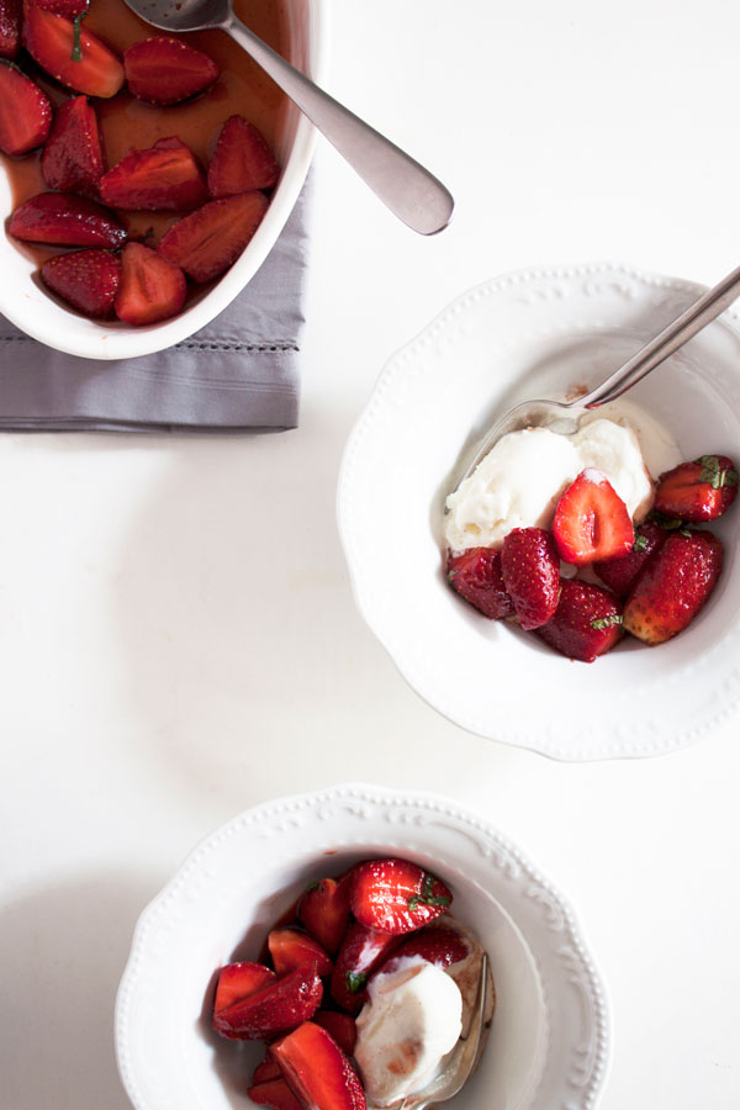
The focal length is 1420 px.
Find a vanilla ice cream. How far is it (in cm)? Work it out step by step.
Position in the image: (542, 481)
Edge pixels: (445, 518), (638, 447)
Size in pixels = sqrt((638 - 445)^2 + (518 - 447)^2) = 206 px
Actual size: about 7.4 cm
Distance = focal length * actual size / size in pixels = 1420 * 7.4 / 206 = 51.0 cm
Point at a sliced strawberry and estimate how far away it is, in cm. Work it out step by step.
Position in the image: (65, 222)
Edge pixels: (11, 216), (125, 228)
Size in pixels = sqrt((125 - 11)^2 + (228 - 216)^2) = 115 px
Actual size: about 4.2 cm
Distance = focal length * actual size / size in pixels = 1420 * 4.2 / 115 = 51.9 cm
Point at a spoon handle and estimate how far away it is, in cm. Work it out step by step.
Position in the image: (358, 143)
Edge pixels: (230, 22), (447, 225)
Size in pixels = sqrt((447 - 230)^2 + (225 - 22)^2) = 297 px
Actual size: about 10.3 cm
Distance = focal length * actual size / size in pixels = 1420 * 10.3 / 297 = 49.2 cm
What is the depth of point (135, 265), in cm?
52.1
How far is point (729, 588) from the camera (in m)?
0.51
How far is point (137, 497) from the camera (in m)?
0.55
